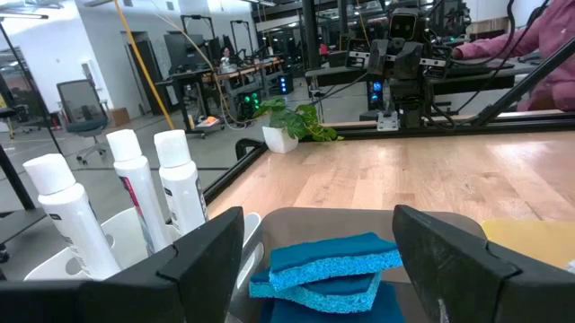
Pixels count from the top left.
> For the next grasp on the white bottle at x=63, y=197, shift left or shift right?
Options: right | left
left
> Sideways, where's the white cap at x=47, y=169 compared to the fingertips?
Options: right by 208 millimeters | left by 208 millimeters
left by 208 millimeters
> The gripper tips — how far from the blue sponge at x=308, y=261?
Options: 26 millimeters | 45 millimeters | 79 millimeters | 137 millimeters
137 millimeters
> how far till the fingertips are even with the white bottle at x=63, y=197
Options: 167 millimeters | 243 millimeters | 115 millimeters
115 millimeters
> Advance the TCP 57 millimeters along its approach direction: would it remain short of the white cap at x=47, y=169?
Options: No | Yes
Yes
